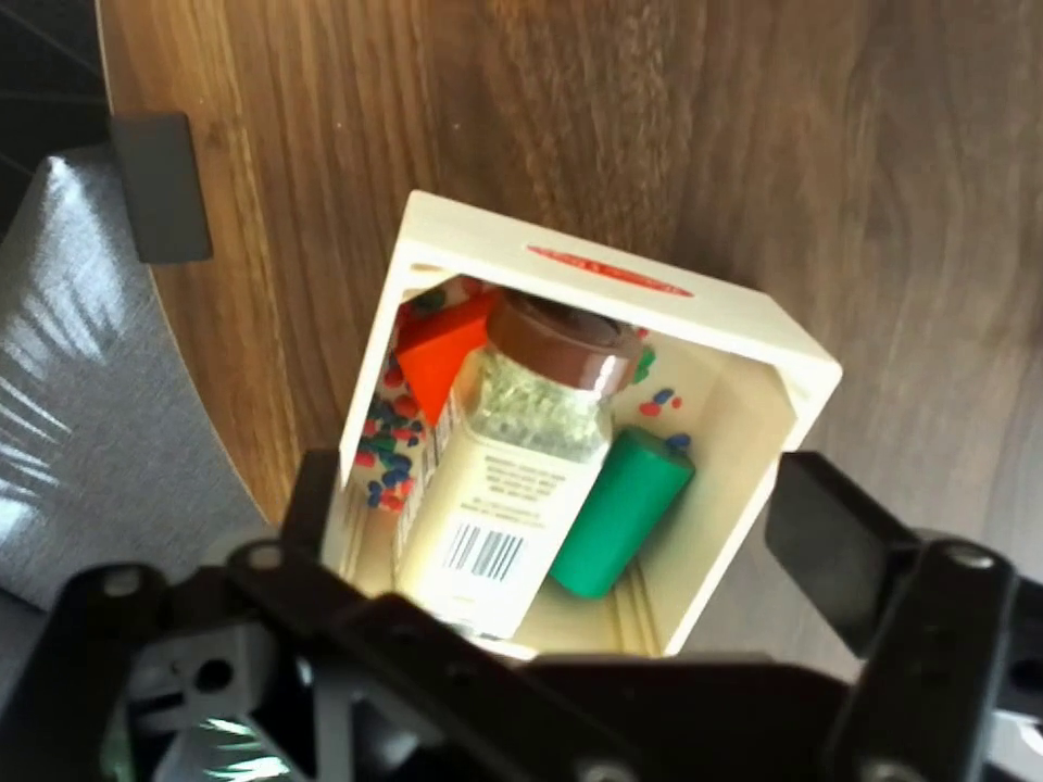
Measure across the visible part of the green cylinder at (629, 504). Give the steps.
True size ~ 6.5 cm
Edges: (583, 598), (662, 440)
Apparent size = sqrt((662 - 583)**2 + (598 - 440)**2) = 177 px
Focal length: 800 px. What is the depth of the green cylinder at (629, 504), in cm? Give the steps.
Depth = focal length * true size / apparent size = 800 * 6.5 / 177 = 29.4 cm
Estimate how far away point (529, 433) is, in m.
0.23
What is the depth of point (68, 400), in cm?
106.5
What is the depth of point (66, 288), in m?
1.01
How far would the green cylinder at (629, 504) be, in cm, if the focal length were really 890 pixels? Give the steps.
Depth = focal length * true size / apparent size = 890 * 6.5 / 177 = 32.7 cm
